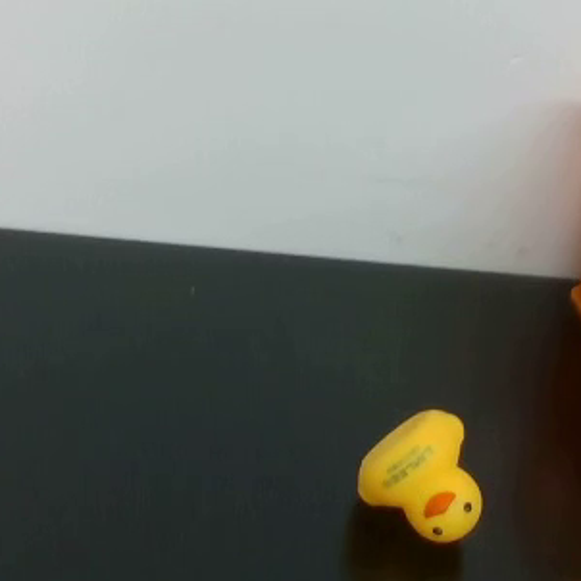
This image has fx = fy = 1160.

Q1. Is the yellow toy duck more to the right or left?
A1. Right.

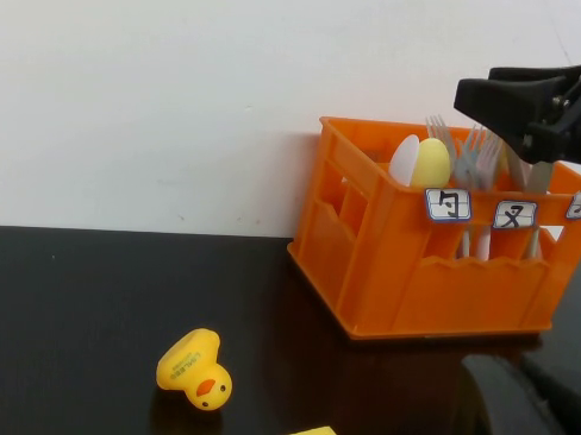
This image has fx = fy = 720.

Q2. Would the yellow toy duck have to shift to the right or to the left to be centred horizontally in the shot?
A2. Right.

